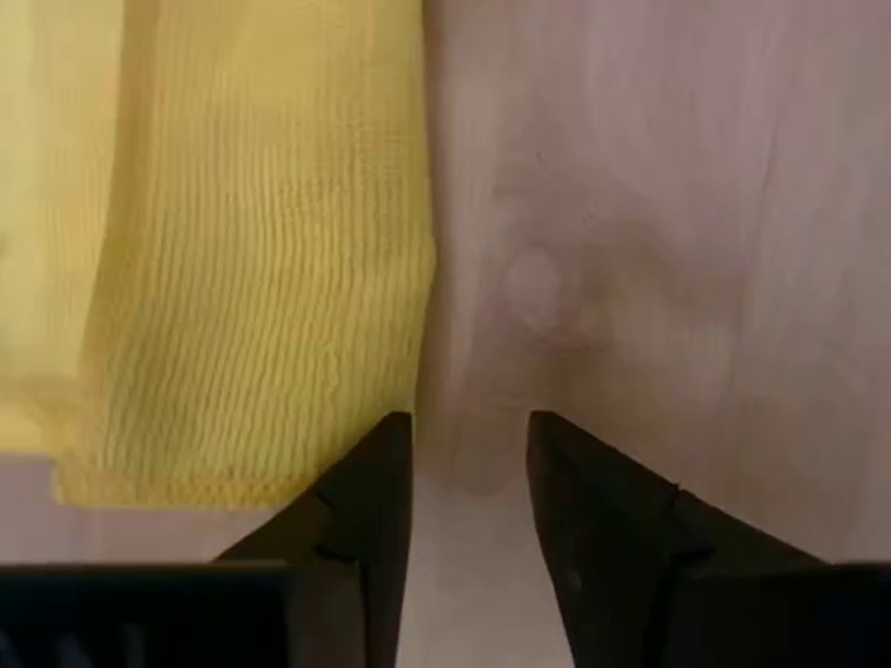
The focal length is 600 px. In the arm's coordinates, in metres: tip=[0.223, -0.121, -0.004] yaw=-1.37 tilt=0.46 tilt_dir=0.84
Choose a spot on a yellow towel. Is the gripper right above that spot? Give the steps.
Yellow towel: at (244, 167)
Where the gripper would land: (469, 439)
Offset right in the image ≈ -0.041 m
Offset up in the image ≈ 0.053 m
Image right, in the arm's axes = (cos(yaw), sin(yaw)) = (cos(-1.37), sin(-1.37)) = (0.199, -0.980)
Image up, in the arm's axes = (-sin(yaw), cos(yaw)) = (0.980, 0.199)
Move = offset right × image right + offset up × image up = -0.041 × (0.199, -0.980) + 0.053 × (0.980, 0.199) = (0.044, 0.051) m
New position = tip + move = (0.223, -0.121) + (0.044, 0.051) = (0.267, -0.070) m
Length of the move = √(0.044² + 0.051²) = 0.067 m
Lined up (within 0.02 m)? 0.067 ≥ 0.02, so no
